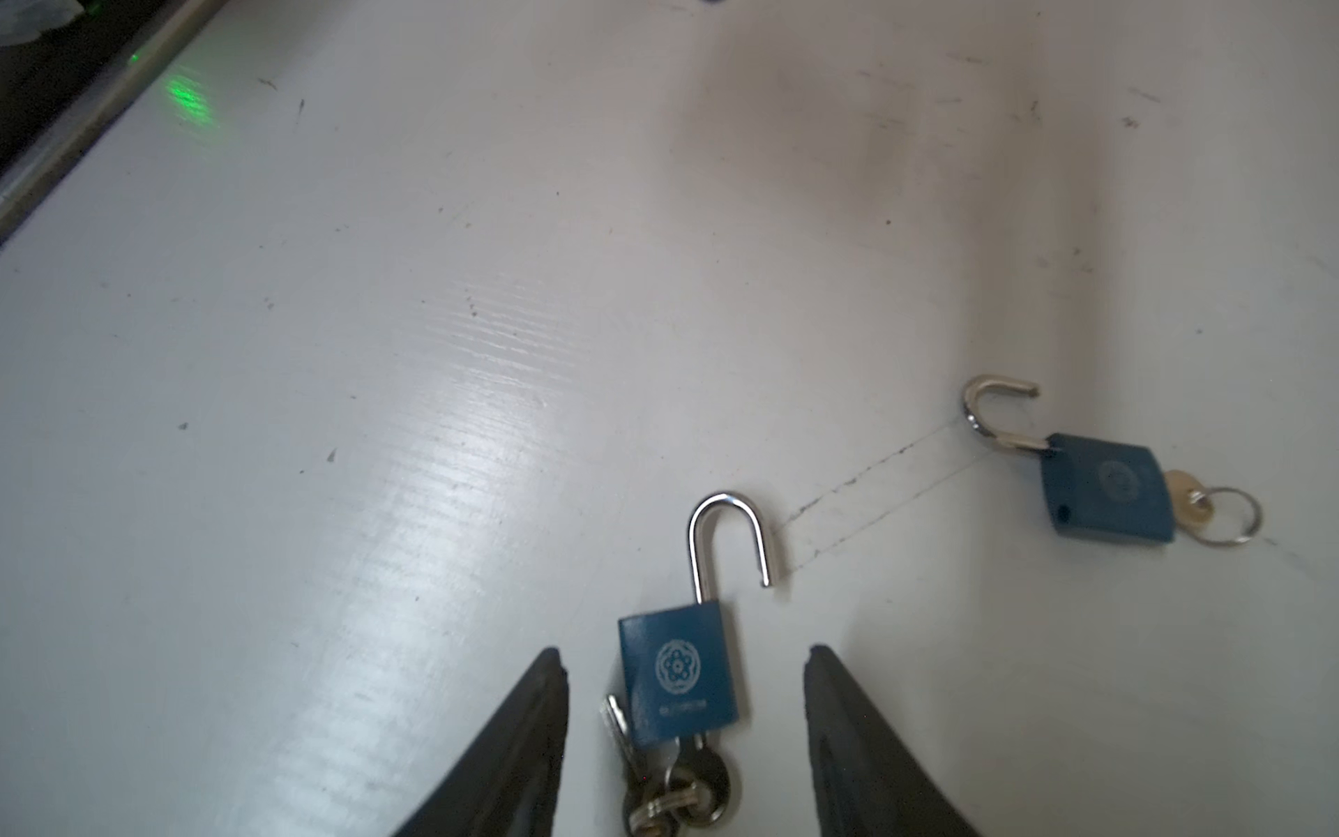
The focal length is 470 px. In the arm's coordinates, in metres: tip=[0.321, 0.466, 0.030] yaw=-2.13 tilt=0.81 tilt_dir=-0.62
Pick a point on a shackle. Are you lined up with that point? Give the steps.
Shackle: pixel (727, 536)
Going straight down, the gripper lands at: (678, 664)
Offset right in the picture ≈ 0.014 m
Offset up in the picture ≈ 0.027 m
Picture right, in the arm's axes = (cos(yaw), sin(yaw)) = (cos(-2.13), sin(-2.13)) = (-0.531, -0.848)
Picture up, in the arm's axes = (-sin(yaw), cos(yaw)) = (0.848, -0.531)
Move = offset right · picture right + offset up · picture up = 0.014 · (-0.531, -0.848) + 0.027 · (0.848, -0.531) = (0.015, -0.026) m
Target = tip + move = (0.321, 0.466) + (0.015, -0.026) = (0.336, 0.440) m
Distance to move = √(0.015² + (-0.026)²) = 0.030 m
Lined up (within 0.02 m)? 0.030 ≥ 0.02, so no
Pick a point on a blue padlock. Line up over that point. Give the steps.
Blue padlock: pixel (678, 676)
Going straight down, the gripper lands at: (678, 664)
Offset right in the picture ≈ 0.000 m
Offset up in the picture ≈ -0.002 m
Picture right, in the arm's axes = (cos(yaw), sin(yaw)) = (cos(-2.13), sin(-2.13)) = (-0.531, -0.848)
Picture up, in the arm's axes = (-sin(yaw), cos(yaw)) = (0.848, -0.531)
Move = offset right · picture right + offset up · picture up = 0.000 · (-0.531, -0.848) + (-0.002) · (0.848, -0.531) = (-0.002, 0.001) m
Target = tip + move = (0.321, 0.466) + (-0.002, 0.001) = (0.319, 0.467) m
Distance to move = √((-0.002)² + 0.001²) = 0.002 m
Lined up already (within 0.02 m)? 0.002 < 0.02, so yes
